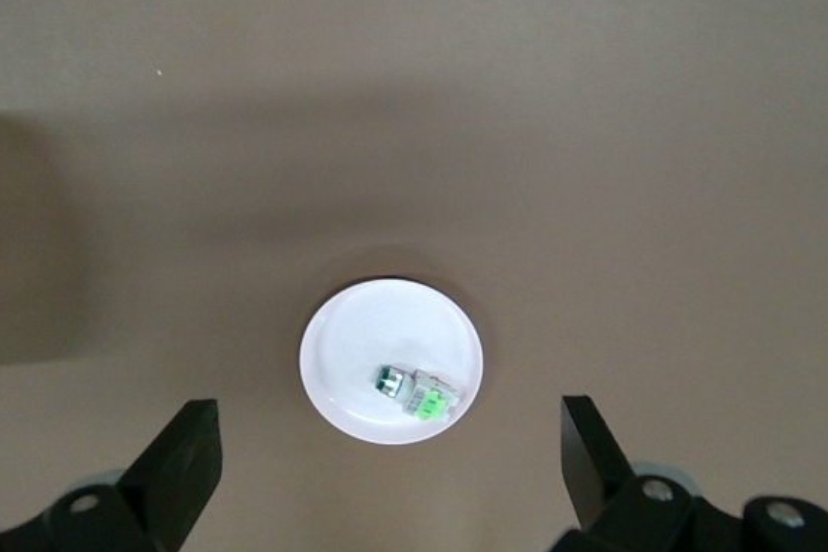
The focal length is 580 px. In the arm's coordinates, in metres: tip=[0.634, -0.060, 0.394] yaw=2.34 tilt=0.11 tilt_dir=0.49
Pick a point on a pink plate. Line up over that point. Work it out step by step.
Pink plate: at (348, 352)
Spot straight below the gripper: (426, 166)
Gap right in the image ≈ -0.081 m
Gap up in the image ≈ -0.190 m
Image right, in the arm's axes = (cos(yaw), sin(yaw)) = (cos(2.34), sin(2.34)) = (-0.696, 0.718)
Image up, in the arm's axes = (-sin(yaw), cos(yaw)) = (-0.718, -0.696)
Move = gap right · image right + gap up · image up = -0.081 · (-0.696, 0.718) + (-0.190) · (-0.718, -0.696) = (0.193, 0.074) m
Goal = tip + move = (0.634, -0.060) + (0.193, 0.074) = (0.827, 0.014) m
Distance to move = √(0.193² + 0.074²) = 0.207 m
Lined up already (within 0.02 m)? 0.207 ≥ 0.02, so no
